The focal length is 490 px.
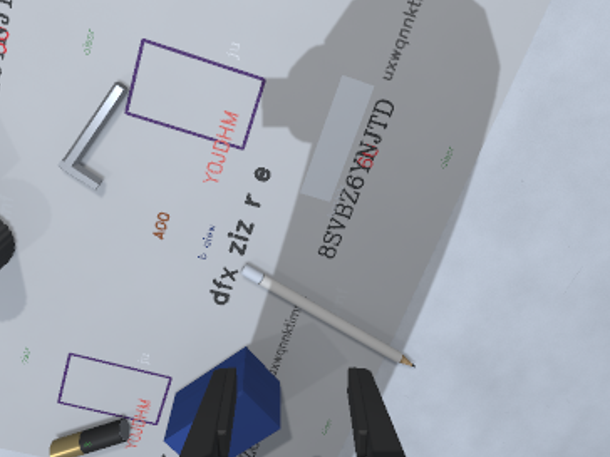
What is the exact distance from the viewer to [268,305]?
31.0cm

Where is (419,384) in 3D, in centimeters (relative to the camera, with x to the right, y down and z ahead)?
(7.5, 10.2, 34.4)

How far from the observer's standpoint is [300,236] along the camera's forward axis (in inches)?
11.47

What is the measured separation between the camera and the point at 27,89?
24.5 cm

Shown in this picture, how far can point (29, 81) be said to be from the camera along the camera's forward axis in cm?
24.3

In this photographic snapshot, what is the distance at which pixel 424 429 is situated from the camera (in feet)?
1.185

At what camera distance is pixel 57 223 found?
27.8 cm

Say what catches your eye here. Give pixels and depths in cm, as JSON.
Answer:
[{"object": "battery", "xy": [89, 441], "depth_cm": 32.9}, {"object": "block", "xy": [248, 410], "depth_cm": 29.1}, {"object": "hex key", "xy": [91, 136], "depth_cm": 25.1}, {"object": "pen", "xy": [324, 315], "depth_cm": 30.7}]

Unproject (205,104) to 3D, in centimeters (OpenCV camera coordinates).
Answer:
(-5.4, -6.7, 25.4)

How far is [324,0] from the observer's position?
0.236 metres

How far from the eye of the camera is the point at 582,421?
1.204 feet
